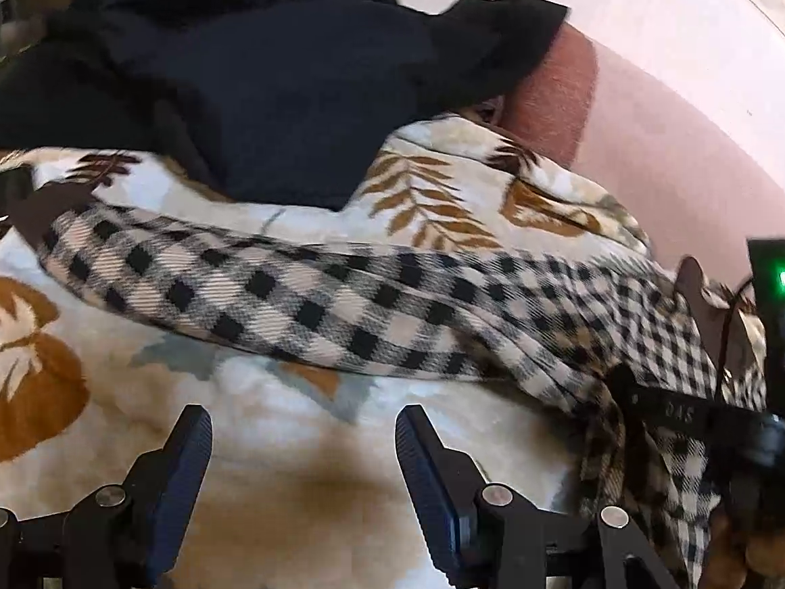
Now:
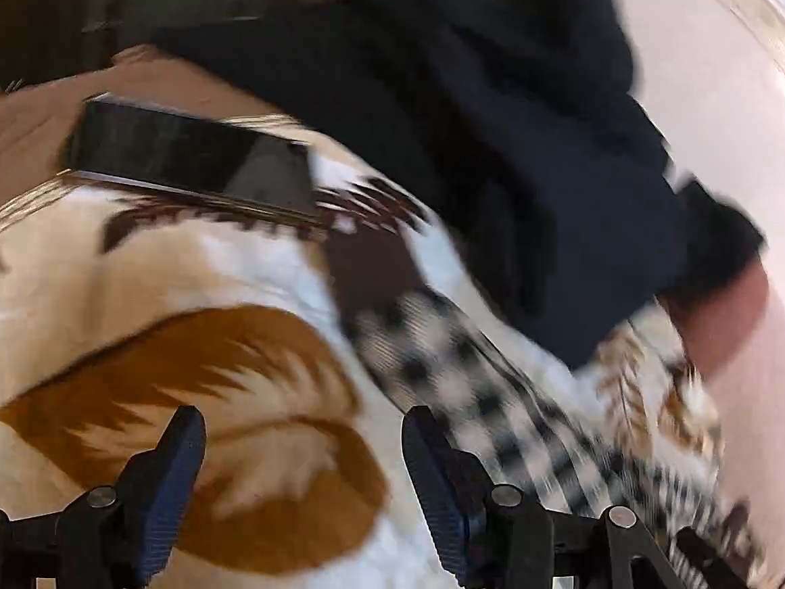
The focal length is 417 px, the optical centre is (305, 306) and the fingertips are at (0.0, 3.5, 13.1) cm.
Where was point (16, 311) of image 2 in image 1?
out of view
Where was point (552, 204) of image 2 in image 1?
[197, 88]
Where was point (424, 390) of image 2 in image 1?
[93, 279]
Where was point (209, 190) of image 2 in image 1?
out of view
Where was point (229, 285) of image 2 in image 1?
out of view
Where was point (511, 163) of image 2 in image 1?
[157, 77]
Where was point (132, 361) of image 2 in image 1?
out of view
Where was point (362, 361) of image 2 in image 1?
[61, 285]
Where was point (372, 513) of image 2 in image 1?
[75, 392]
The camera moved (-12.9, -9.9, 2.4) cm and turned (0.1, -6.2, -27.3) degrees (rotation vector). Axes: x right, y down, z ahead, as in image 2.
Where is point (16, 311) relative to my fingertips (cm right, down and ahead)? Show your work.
Match in image 1: out of view, so can't triangulate
Depth by eye ≈ 14.9 cm
Right of the camera ≈ -12.5 cm
Down from the camera ≈ 0.2 cm
Offset = (right, down, depth) − fingertips = (-12.5, 0.2, 14.9) − (0.0, 3.5, 13.1) = (-12.5, -3.3, 1.8) cm
Would closing now pinch that exact spot? no
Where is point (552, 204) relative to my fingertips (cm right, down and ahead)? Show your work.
Match in image 1: (197, 88)
Lens distortion: too large to triangulate
Depth by eye ≈ 23.0 cm
Right of the camera ≈ 15.9 cm
Down from the camera ≈ -6.6 cm
Offset = (right, down, depth) − fingertips = (15.9, -6.6, 23.0) − (0.0, 3.5, 13.1) = (15.9, -10.1, 9.9) cm
Would closing now pinch that exact spot? no
